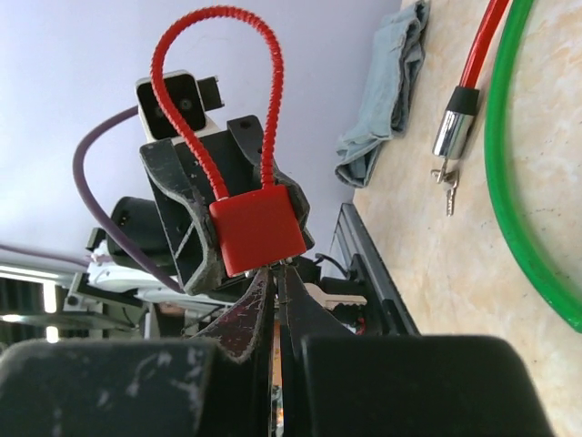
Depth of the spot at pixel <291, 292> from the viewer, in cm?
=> 10.7 centimeters
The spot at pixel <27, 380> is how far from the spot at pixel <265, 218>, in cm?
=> 11.5 centimeters
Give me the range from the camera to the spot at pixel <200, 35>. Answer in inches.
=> 25.8 inches
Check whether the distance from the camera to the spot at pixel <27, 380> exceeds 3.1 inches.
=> no
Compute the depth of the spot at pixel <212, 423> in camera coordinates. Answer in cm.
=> 3.0 centimeters
